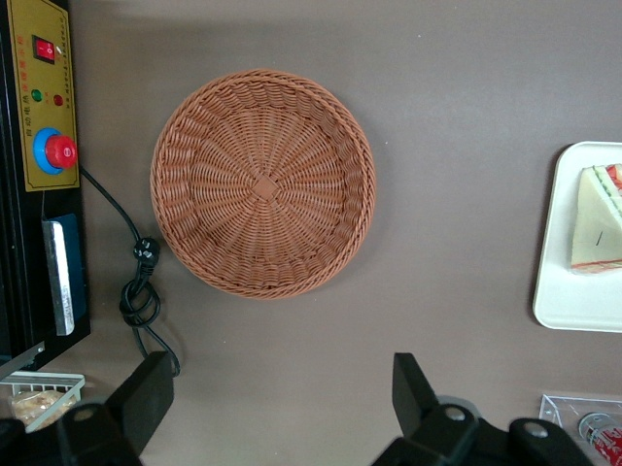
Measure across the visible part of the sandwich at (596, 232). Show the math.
Real span ~ 14.1 cm
Endpoints: (596, 166), (596, 272)
Span in the image = 272 - 166 = 106 px
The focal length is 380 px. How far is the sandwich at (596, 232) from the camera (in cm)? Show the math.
Depth = focal length * real span / span in the image = 380 * 14.1 / 106 = 50.5 cm
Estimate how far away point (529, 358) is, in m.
0.57
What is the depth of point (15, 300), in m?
0.45
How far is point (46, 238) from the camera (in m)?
0.46
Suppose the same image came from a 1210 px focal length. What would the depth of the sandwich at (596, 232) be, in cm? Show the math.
Depth = focal length * real span / span in the image = 1210 * 14.1 / 106 = 161.0 cm
